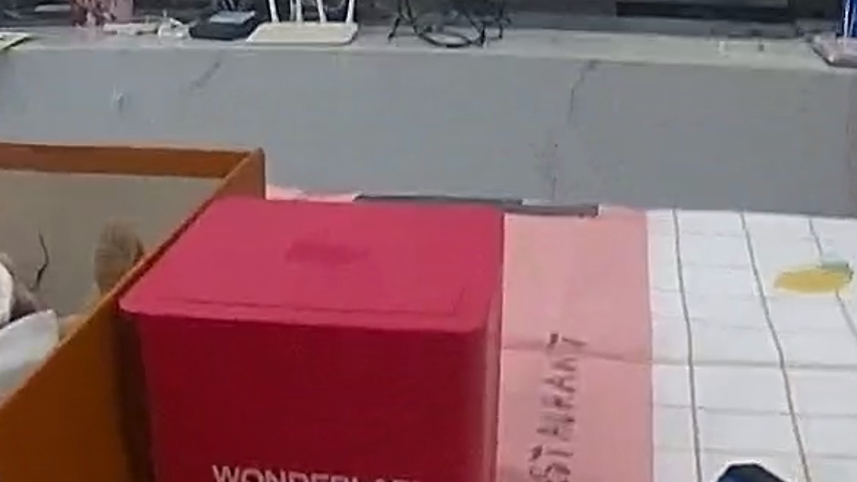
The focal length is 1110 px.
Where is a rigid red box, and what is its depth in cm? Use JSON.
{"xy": [314, 343], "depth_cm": 33.2}
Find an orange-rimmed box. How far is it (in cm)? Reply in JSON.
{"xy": [62, 448], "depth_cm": 31.7}
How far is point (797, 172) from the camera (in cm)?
180.2
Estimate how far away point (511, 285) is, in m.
0.654
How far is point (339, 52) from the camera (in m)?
1.923
